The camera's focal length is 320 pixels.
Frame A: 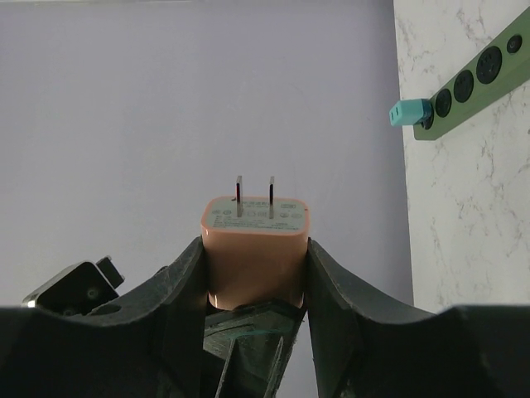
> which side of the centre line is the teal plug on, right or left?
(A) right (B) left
(A)
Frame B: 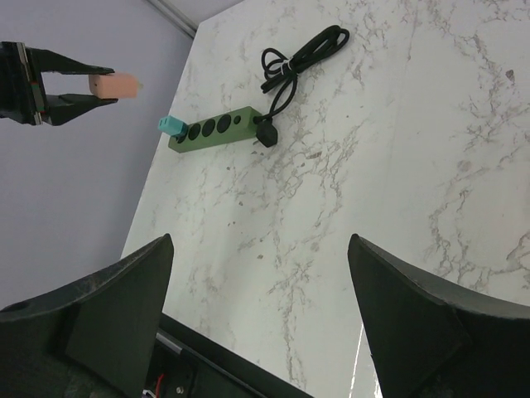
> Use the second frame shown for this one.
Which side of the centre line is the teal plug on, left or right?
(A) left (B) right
(A)
